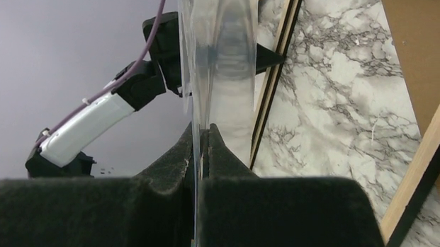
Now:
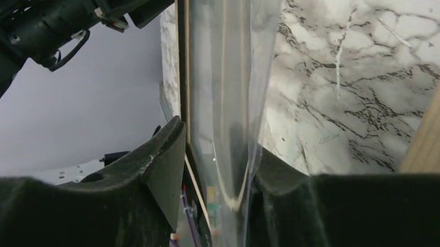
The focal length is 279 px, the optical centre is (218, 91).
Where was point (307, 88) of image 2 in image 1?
[356, 140]
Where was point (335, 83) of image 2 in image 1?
[371, 138]
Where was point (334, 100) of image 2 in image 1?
[370, 145]
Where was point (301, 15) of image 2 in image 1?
[356, 108]
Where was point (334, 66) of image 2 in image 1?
[371, 131]
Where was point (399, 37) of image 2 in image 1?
[397, 124]
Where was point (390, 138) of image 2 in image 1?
[393, 159]
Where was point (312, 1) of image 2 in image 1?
[363, 103]
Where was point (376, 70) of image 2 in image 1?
[389, 134]
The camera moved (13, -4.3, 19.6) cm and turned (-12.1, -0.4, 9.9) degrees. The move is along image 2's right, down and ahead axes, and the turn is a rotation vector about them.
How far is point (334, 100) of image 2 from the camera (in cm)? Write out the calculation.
Same point in image 1: (370, 145)
Lens distortion: small
With the camera's turn undone = (370, 145) rotated by (12.1, 0.4, -9.9) degrees = (373, 59)
Parallax in y = 59 - 100 = -41 px
Pixels from centre = 59 - 91 = -32 px
Depth = (focal length * move down - pixels from centre * move ahead) / parallax = (279 * (-4.3) - (-32) * 19.6) / (-41) = (-1199.7 - (-627.2)) / (-41) = -572.5 / (-41) = 14.0 cm
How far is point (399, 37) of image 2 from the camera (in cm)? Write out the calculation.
Same point in image 1: (397, 124)
Lens distortion: small
With the camera's turn undone = (397, 124) rotated by (12.1, 0.4, -9.9) degrees = (399, 33)
Parallax in y = 33 - 37 = -4 px, too small to triangulate
Estimated depth ≈ 10.0 cm
